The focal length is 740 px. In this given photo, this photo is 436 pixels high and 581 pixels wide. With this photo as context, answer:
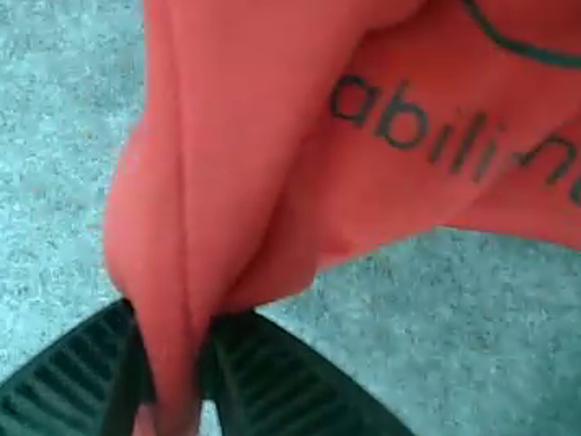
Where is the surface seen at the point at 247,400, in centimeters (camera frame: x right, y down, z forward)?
(-0.6, 2.6, 10.7)

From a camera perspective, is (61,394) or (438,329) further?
(438,329)

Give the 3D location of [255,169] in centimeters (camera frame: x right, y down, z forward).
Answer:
(-0.6, -0.9, 13.1)

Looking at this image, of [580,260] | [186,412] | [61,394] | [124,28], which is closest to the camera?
[61,394]

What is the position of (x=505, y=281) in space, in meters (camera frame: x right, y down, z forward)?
(0.065, 0.019, 0.236)

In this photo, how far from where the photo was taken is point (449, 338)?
24.0cm

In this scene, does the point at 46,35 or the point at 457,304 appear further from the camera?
the point at 457,304

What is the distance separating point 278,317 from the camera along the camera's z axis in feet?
0.793

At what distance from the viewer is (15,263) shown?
23.8 cm

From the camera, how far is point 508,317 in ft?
0.783

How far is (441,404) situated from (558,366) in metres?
0.038

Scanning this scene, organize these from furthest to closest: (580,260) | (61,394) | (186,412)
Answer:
(580,260) > (186,412) > (61,394)

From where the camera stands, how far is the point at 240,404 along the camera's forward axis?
106 millimetres

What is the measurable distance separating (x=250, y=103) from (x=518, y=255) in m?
0.132

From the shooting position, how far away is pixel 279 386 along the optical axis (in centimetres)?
10.9

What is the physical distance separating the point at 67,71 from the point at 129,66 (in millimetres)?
19

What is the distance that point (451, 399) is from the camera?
0.805ft

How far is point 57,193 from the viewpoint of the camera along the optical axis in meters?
0.229

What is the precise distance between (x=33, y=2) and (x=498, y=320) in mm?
172

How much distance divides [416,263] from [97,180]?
0.103 m

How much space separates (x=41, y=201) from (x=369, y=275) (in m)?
0.107

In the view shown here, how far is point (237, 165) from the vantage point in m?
0.130

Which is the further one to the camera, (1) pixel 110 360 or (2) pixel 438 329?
(2) pixel 438 329
